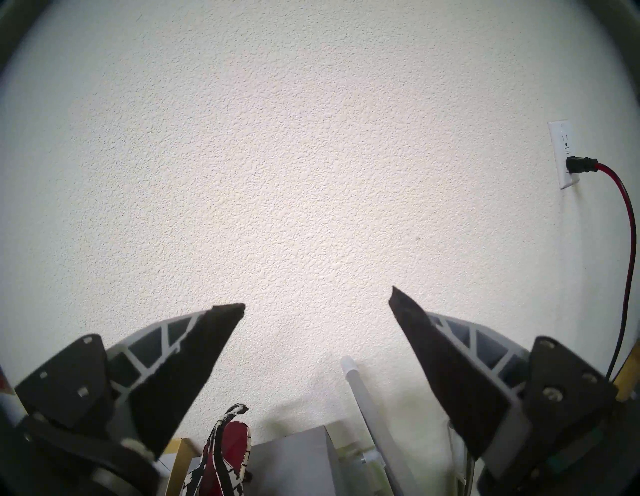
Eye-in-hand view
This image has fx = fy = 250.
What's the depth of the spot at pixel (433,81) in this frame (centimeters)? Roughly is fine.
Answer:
around 28 cm
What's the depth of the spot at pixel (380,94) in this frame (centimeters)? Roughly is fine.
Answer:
around 28 cm
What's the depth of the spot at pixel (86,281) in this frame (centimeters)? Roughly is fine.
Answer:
around 26 cm
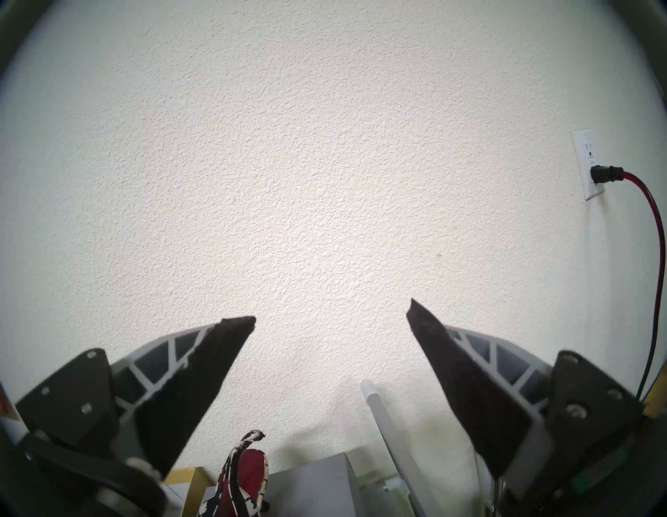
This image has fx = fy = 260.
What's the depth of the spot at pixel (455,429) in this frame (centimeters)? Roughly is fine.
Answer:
around 34 cm
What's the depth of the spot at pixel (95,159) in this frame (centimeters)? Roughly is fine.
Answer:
around 24 cm
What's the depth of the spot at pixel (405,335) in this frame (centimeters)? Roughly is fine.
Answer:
around 31 cm
